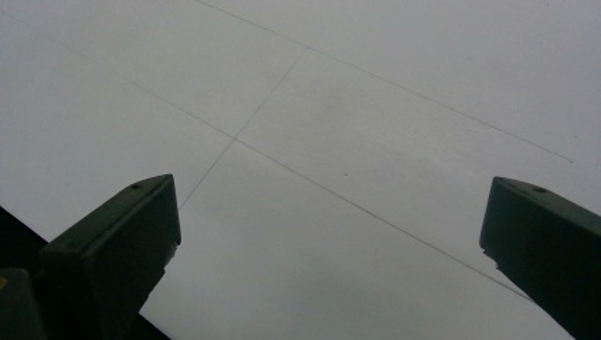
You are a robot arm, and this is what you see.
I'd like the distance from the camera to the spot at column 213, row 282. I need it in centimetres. 16.4 cm
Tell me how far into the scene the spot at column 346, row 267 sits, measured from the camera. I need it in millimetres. 166 mm
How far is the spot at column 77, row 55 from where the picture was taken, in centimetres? 23.3 cm
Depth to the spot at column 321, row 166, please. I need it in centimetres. 19.1 cm
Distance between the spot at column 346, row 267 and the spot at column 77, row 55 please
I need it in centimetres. 24.9 cm
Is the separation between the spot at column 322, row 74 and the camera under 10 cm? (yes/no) no
